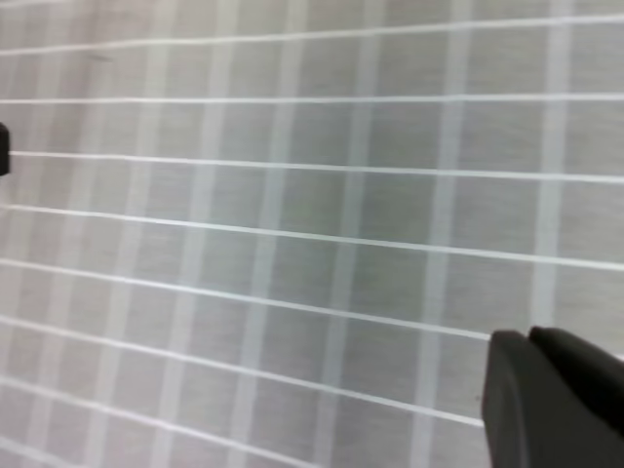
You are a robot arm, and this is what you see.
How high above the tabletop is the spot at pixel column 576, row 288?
0.0 centimeters.

